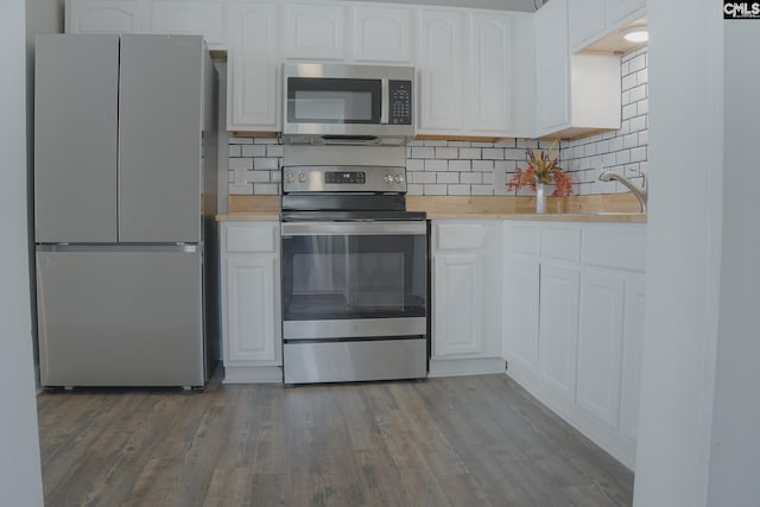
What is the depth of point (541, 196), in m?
3.445
